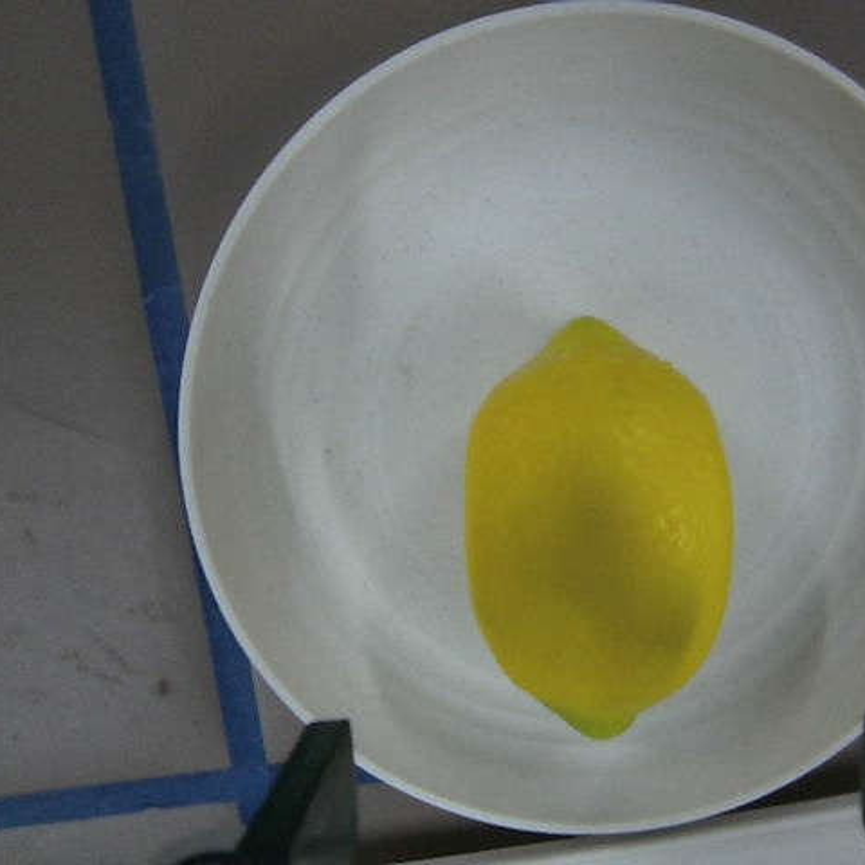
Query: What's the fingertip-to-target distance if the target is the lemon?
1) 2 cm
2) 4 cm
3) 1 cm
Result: 2
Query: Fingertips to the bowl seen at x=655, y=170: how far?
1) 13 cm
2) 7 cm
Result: 1
